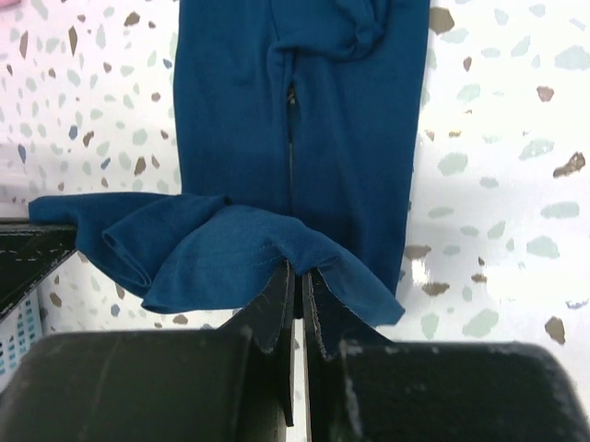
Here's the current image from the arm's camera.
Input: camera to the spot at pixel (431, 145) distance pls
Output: approx. 10.1 inches
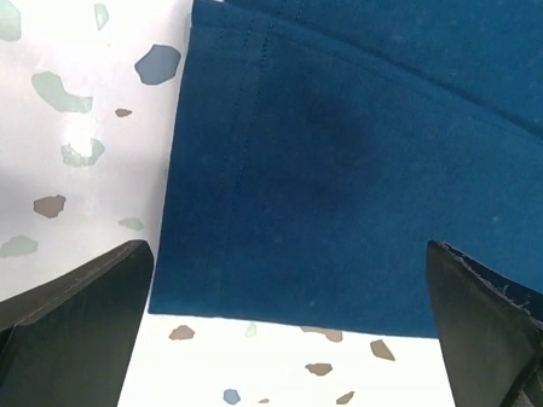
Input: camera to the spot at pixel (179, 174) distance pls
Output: approx. 6.8 inches
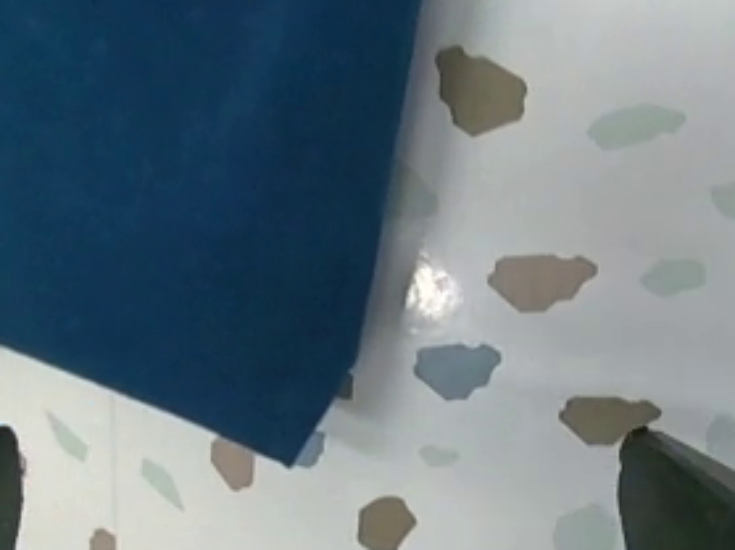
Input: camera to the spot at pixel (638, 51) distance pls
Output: approx. 7.5 inches
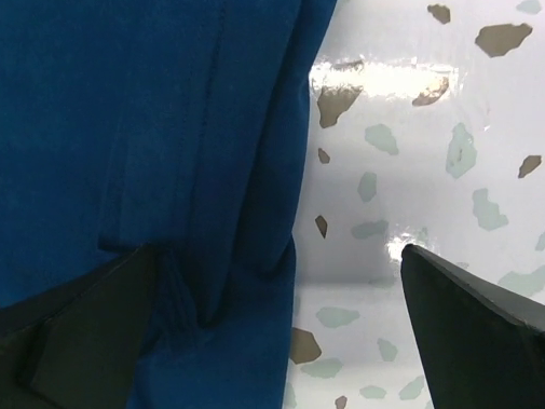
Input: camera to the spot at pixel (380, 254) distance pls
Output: approx. 6.5 inches
